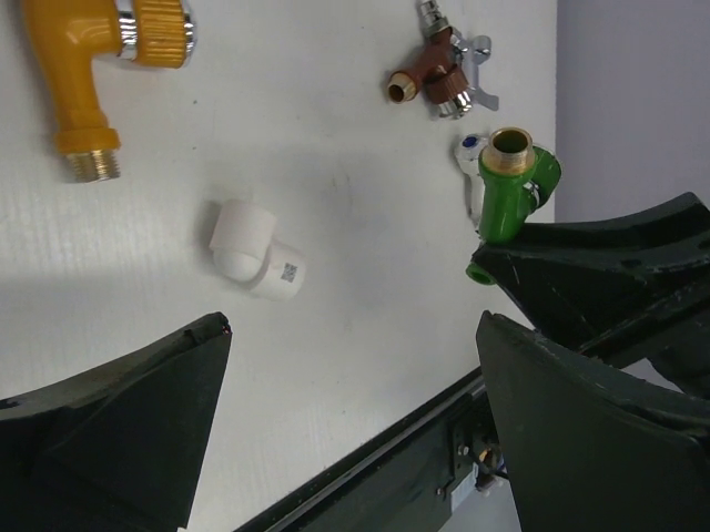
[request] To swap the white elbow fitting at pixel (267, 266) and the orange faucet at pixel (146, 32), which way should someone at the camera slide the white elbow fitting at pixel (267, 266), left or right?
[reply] left
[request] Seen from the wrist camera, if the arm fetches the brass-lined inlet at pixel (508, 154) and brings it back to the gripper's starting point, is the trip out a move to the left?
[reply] no
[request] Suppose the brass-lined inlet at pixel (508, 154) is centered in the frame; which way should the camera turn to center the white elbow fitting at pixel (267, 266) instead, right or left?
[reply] left
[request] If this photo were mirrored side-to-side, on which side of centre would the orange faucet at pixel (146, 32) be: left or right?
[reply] right
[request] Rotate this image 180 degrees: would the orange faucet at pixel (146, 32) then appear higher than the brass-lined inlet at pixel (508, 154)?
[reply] no
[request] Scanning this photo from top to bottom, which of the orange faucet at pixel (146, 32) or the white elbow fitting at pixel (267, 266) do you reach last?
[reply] the white elbow fitting
